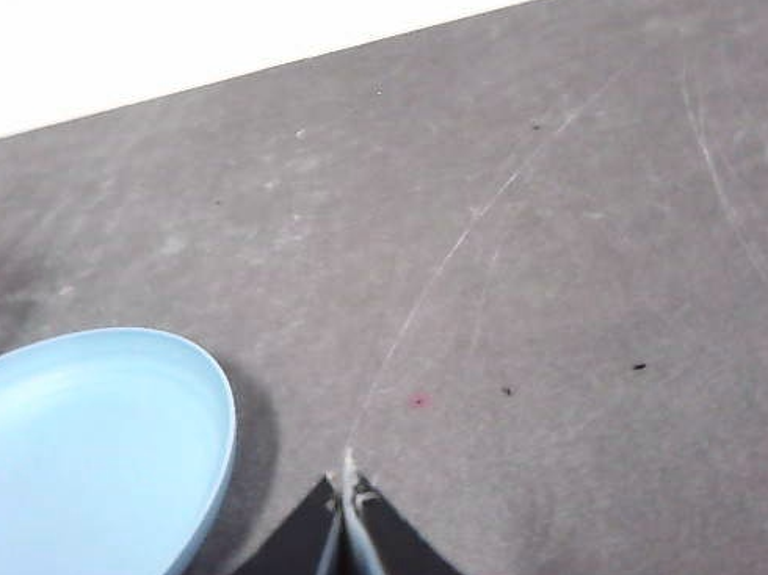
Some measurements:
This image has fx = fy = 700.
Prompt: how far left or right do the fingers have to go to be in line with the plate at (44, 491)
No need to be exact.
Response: Left 13 centimeters.

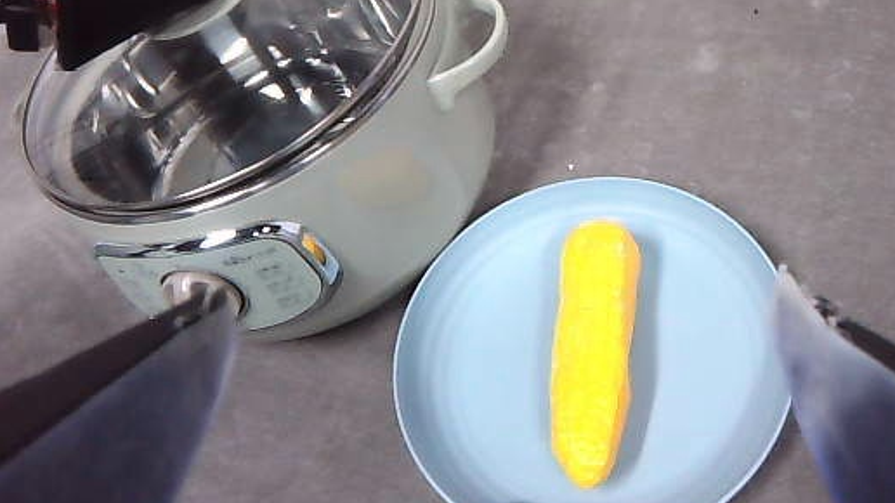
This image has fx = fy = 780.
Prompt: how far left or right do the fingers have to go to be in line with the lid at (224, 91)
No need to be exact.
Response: Left 19 centimeters.

